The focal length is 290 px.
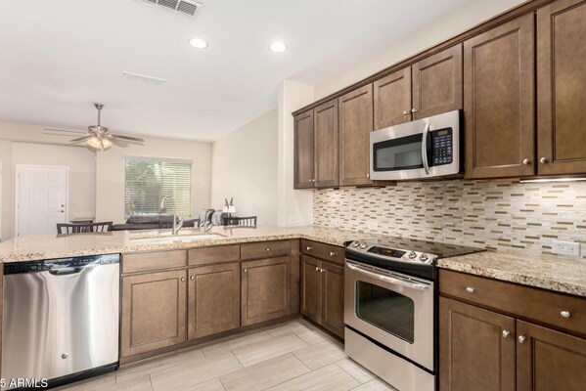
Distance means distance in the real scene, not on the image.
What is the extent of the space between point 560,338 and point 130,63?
4018 mm

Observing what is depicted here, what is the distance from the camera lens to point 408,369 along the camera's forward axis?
184cm

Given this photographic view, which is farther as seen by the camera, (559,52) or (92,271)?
(92,271)

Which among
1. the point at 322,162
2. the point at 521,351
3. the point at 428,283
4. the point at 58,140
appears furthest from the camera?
the point at 58,140

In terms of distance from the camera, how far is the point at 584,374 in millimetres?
1196

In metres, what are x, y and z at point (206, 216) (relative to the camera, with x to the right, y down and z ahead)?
(-1.83, 0.44, 6.22)

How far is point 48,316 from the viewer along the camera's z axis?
1893mm

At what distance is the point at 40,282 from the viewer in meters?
1.87

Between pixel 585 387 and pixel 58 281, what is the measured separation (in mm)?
2825

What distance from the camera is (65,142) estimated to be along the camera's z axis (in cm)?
631

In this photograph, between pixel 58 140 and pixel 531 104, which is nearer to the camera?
pixel 531 104

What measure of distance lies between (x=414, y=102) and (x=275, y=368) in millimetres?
2256

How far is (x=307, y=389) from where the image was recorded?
1961 mm

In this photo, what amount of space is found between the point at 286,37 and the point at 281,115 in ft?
3.63

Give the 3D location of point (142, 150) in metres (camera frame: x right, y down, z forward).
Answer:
(-3.77, -1.14, 7.29)

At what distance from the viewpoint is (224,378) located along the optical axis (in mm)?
2073

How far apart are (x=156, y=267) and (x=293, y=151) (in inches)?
80.6

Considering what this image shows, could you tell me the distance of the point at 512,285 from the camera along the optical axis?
4.61 ft

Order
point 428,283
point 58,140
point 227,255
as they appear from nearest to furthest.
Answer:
point 428,283
point 227,255
point 58,140

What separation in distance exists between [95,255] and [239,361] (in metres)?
1.32

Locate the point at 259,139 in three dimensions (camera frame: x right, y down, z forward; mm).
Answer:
(-612, -1034, 5363)

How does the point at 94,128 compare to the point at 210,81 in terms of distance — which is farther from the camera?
the point at 94,128

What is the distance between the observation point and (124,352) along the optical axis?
7.00 feet
